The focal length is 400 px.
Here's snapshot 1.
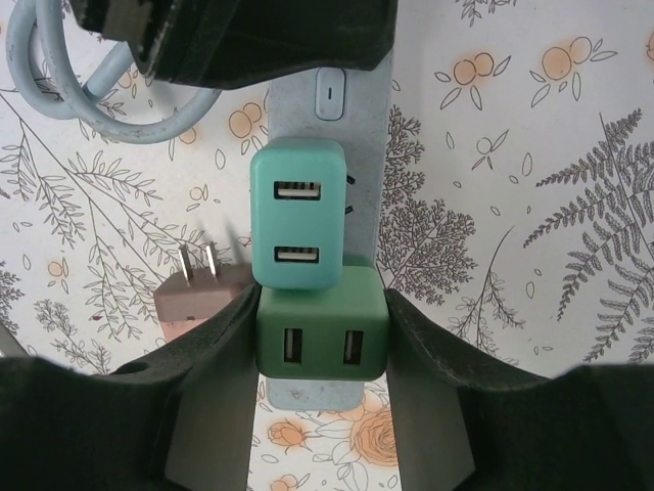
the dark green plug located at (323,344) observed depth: 118 mm.
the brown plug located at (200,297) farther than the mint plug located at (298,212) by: 59 mm.
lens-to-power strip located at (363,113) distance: 131 mm.
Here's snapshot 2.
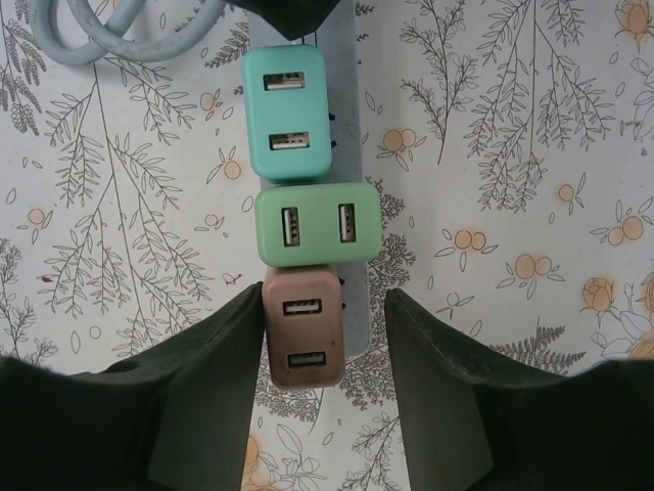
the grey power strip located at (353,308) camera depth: 178 mm.
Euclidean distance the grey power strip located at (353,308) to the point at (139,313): 109 mm.
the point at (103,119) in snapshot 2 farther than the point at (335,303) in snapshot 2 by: 57 mm.
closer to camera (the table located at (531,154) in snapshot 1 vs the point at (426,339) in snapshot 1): The point at (426,339) in snapshot 1.
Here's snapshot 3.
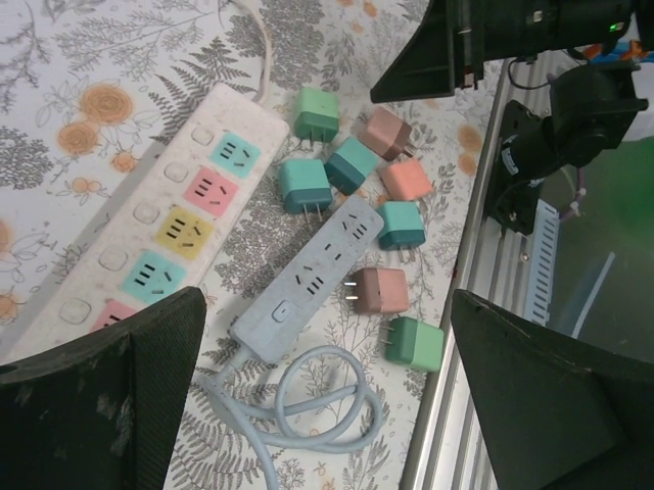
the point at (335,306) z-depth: 370 mm.
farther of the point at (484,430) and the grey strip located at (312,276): The grey strip located at (312,276).
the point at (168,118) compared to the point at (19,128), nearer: The point at (19,128).
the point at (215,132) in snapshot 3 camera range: 344 mm.
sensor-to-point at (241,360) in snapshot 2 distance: 109 mm.
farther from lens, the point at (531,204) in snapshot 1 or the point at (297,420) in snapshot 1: The point at (297,420) in snapshot 1.
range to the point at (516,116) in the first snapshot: 169 mm.
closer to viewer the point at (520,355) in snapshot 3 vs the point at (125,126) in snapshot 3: The point at (520,355) in snapshot 3.
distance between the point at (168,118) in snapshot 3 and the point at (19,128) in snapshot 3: 115 mm.
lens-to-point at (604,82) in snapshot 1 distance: 164 mm.
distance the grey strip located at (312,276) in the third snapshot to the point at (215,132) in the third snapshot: 149 mm.
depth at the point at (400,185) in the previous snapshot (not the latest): 201 mm.
